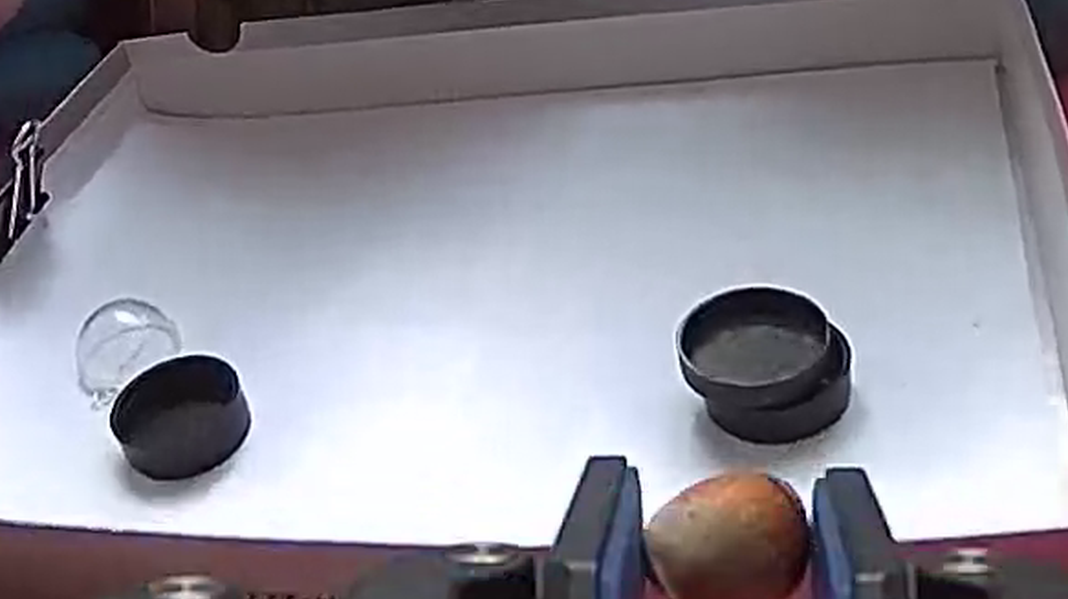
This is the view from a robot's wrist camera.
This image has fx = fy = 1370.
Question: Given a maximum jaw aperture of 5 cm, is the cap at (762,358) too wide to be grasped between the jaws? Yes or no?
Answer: No.

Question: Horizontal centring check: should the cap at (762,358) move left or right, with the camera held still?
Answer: Left.

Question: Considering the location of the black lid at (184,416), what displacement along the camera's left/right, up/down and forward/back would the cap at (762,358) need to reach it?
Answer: 13.7 cm left, then 1.8 cm down, then 0.9 cm forward.

